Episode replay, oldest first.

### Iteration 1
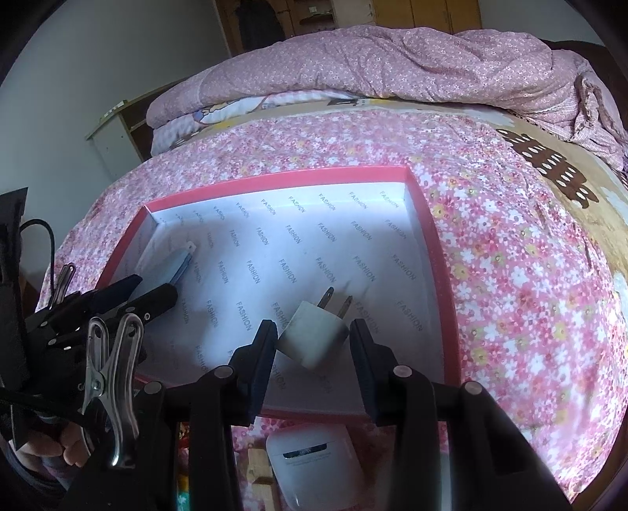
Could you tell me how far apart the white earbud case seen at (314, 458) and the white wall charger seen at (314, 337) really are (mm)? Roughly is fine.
I get 61 mm.

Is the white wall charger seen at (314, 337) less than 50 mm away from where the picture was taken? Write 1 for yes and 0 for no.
0


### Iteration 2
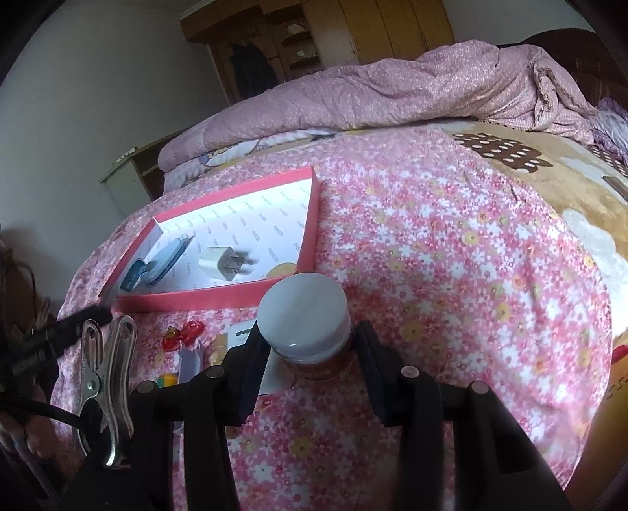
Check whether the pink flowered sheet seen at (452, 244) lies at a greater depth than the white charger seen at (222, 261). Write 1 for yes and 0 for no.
0

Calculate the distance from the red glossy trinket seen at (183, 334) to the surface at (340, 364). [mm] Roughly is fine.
Straight line: 134 mm.

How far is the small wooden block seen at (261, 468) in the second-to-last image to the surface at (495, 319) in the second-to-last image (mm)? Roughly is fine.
Best guess: 166 mm.

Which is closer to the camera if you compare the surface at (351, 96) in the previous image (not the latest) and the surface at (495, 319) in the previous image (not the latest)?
I'd say the surface at (495, 319) in the previous image (not the latest).

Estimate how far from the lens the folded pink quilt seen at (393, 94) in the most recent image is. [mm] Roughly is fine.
Depth: 537 mm.

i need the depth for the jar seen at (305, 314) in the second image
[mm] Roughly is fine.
97 mm from the camera.

